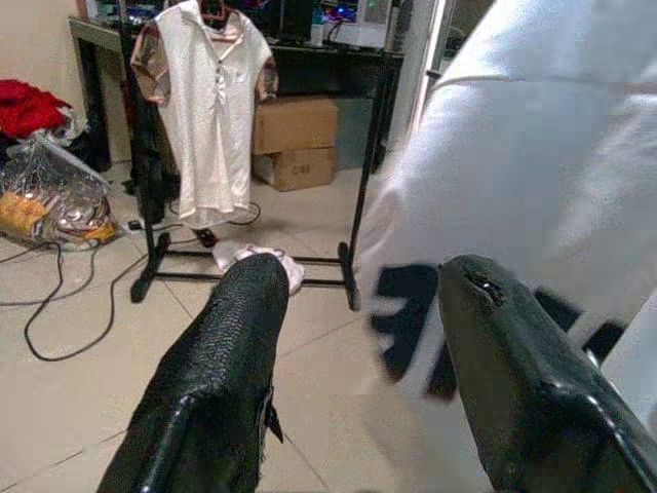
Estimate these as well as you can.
Q1. Depth-wise, which is further back, point <61, 364> or point <258, 294>?
A1. Point <61, 364>.

Q2. What's the camera depth reading for point <257, 423> (millimetres)? Roughly is fine. Spell it out.
A2. Seventy-one millimetres.

Q3. Need to know the nearer one: point <358, 422> or the cream shirt.
A3. Point <358, 422>.

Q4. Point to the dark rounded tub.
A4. No dark rounded tub in view.

Q5. Give the pixel coordinates of a clothes rack.
A5. <149, 234>

